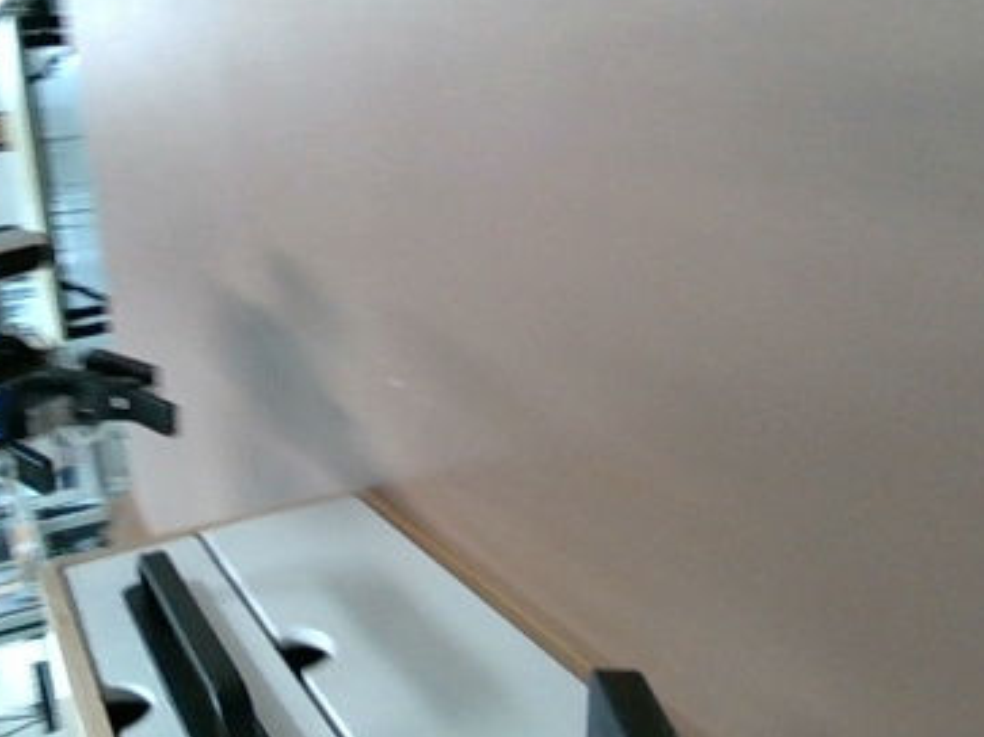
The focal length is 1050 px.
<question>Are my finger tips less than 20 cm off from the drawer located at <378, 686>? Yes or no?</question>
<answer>no</answer>
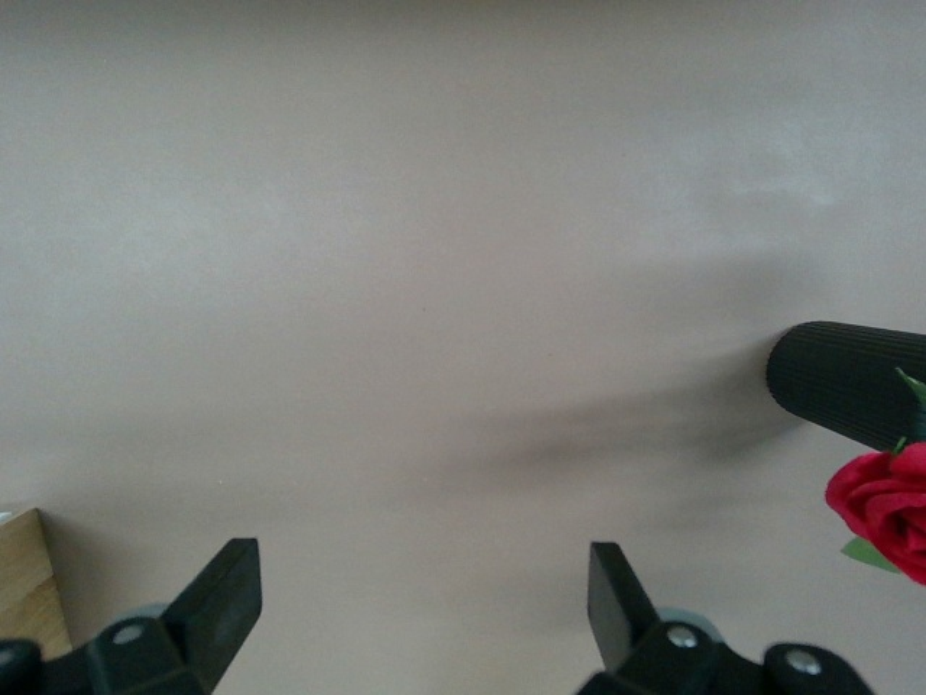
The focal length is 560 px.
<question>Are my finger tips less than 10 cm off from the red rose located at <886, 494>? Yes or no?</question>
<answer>no</answer>
